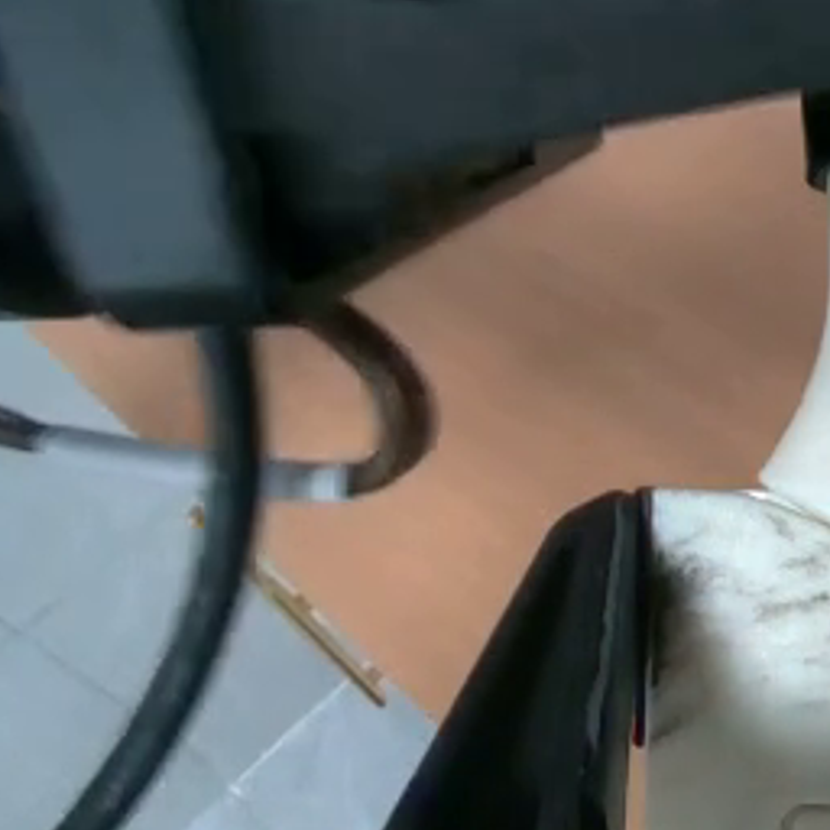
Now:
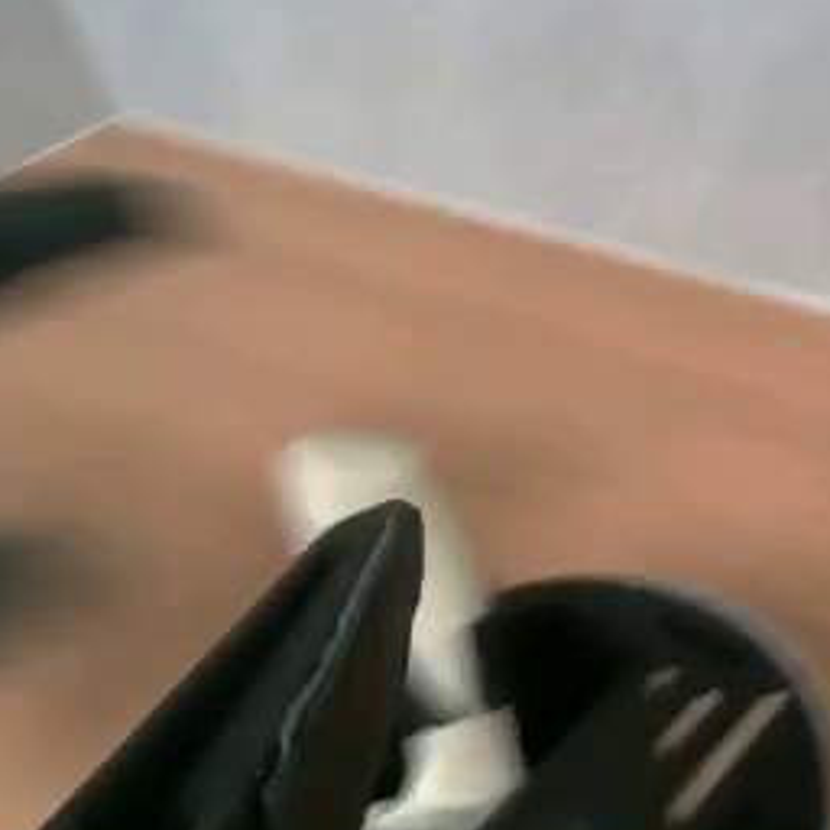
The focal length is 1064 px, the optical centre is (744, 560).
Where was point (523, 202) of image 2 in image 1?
out of view
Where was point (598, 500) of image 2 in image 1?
out of view
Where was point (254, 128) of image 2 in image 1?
out of view
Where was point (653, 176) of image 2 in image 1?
out of view
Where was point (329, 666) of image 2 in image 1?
on the gripper
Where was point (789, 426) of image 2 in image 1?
out of view
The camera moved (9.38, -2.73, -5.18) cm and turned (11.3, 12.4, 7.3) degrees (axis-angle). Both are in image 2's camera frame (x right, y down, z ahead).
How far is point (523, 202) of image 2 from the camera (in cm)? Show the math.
Match in image 1: out of view, so can't triangulate
Depth ≈ 82.5 cm
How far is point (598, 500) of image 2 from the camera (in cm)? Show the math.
Match in image 1: out of view, so can't triangulate
Depth ≈ 65.3 cm
